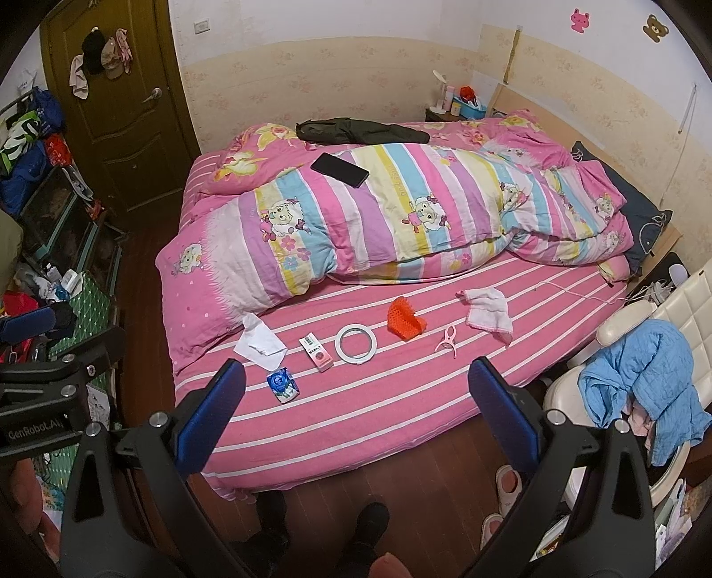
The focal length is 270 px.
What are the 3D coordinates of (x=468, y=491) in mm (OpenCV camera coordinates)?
(446, 829, 797)

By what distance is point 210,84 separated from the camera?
1.098 m

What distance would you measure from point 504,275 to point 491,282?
68mm

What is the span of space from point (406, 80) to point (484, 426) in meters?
2.102

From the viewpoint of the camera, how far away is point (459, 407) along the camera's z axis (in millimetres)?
591

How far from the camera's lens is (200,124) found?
128.0 cm

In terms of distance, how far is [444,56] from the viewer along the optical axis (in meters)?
1.369

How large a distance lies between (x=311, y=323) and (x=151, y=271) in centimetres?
133.5

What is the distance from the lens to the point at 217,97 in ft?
3.892

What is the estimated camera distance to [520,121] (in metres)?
1.146

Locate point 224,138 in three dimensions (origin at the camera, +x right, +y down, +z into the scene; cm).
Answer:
(-85.2, -94.1, 143.2)

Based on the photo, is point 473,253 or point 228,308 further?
point 473,253

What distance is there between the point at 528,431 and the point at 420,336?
632 millimetres

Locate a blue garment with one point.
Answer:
[645, 378]

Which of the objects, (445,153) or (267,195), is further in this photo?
(445,153)

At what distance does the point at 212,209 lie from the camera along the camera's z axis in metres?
0.782

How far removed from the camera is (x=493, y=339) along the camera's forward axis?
67.2cm

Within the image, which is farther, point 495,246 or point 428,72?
point 428,72
